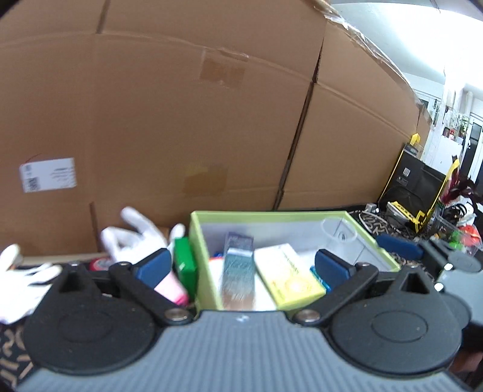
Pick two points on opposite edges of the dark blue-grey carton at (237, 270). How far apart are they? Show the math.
True span ≈ 4.0 cm
Edge pixels: (222, 270), (255, 272)
Span in the image = sqrt((255 - 222)^2 + (272 - 270)^2) = 33 px
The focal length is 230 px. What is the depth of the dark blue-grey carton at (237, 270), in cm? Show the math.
Depth = focal length * true span / span in the image = 230 * 4.0 / 33 = 27.9 cm
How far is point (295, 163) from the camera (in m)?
0.43
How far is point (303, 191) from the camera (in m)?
0.49
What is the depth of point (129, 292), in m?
0.07
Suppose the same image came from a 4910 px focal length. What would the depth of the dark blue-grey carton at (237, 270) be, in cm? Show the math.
Depth = focal length * true span / span in the image = 4910 * 4.0 / 33 = 595.2 cm
